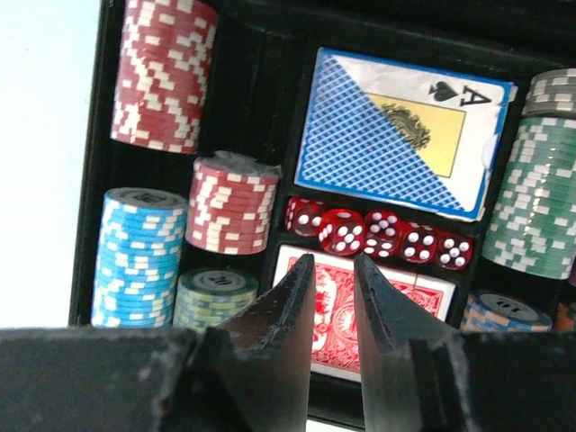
**How far past the fingertips, in the pointing direction, is the red dice seen at <343, 224>? (in mm) Return JSON.**
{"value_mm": 34}

**How far left or right should I steer the arm to line up with the red dice seen at <343, 224>? (in mm) Return JSON. Use signs: + is right.**
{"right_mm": 5}

